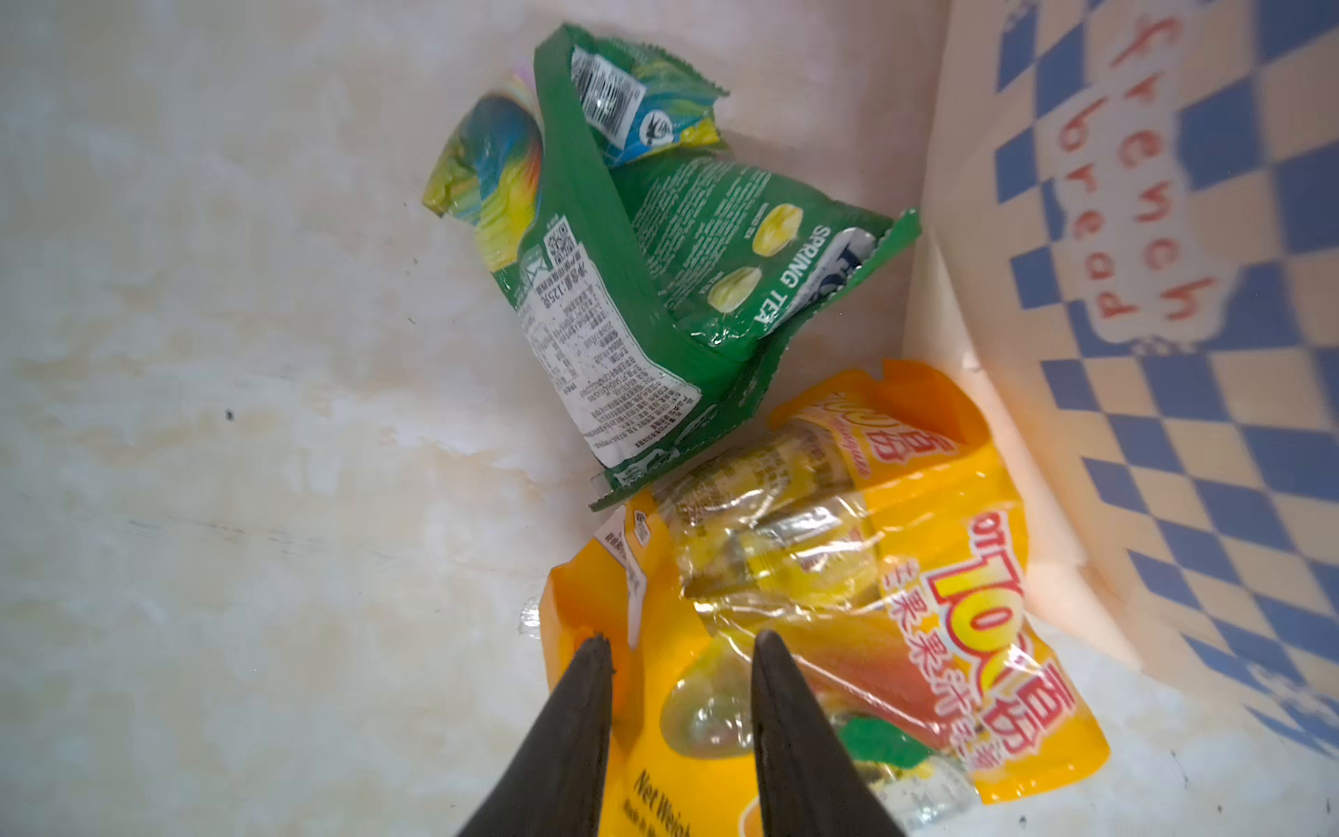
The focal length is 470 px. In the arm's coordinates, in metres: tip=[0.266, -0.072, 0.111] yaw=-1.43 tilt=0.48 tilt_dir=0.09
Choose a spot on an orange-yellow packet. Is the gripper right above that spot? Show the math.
Orange-yellow packet: pixel (834, 579)
Going straight down, the gripper lands at: (668, 535)
Gap right in the picture ≈ 0.041 m
Gap up in the picture ≈ 0.008 m (as if seen from straight overhead; perspective puts the point's pixel below the landing spot)
Picture right, in the arm's axes = (cos(yaw), sin(yaw)) = (cos(-1.43), sin(-1.43)) = (0.140, -0.990)
Picture up, in the arm's axes = (-sin(yaw), cos(yaw)) = (0.990, 0.140)
Move = gap right × picture right + gap up × picture up = 0.041 × (0.140, -0.990) + 0.008 × (0.990, 0.140) = (0.014, -0.039) m
New position = tip + move = (0.266, -0.072) + (0.014, -0.039) = (0.280, -0.111) m
Distance to move = √(0.014² + (-0.039)²) = 0.041 m
Lined up (within 0.02 m)? 0.041 ≥ 0.02, so no
